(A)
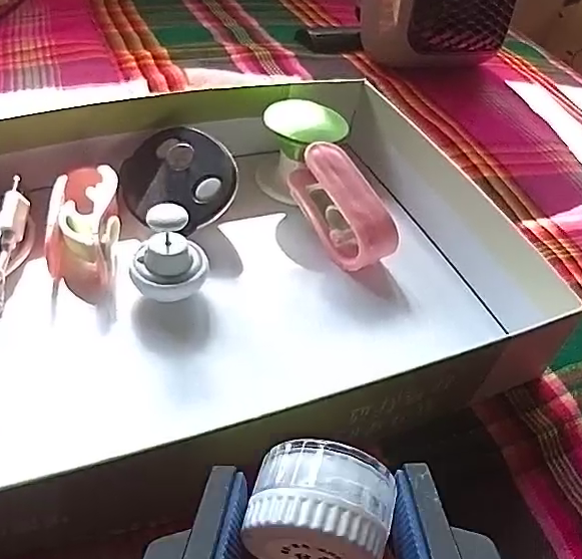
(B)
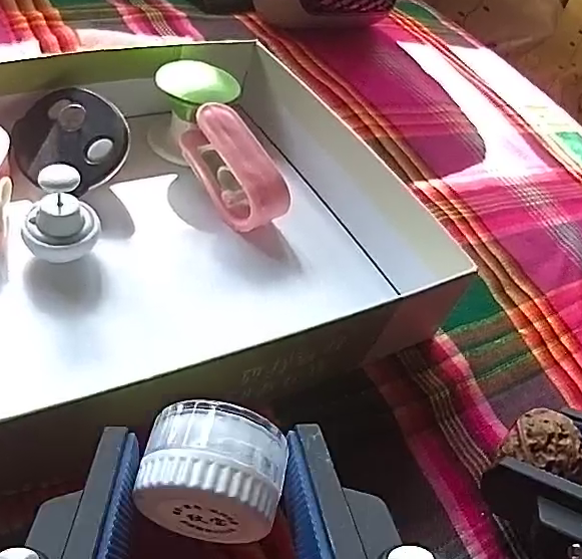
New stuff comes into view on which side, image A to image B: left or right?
Right.
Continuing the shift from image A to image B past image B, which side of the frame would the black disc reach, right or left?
Left.
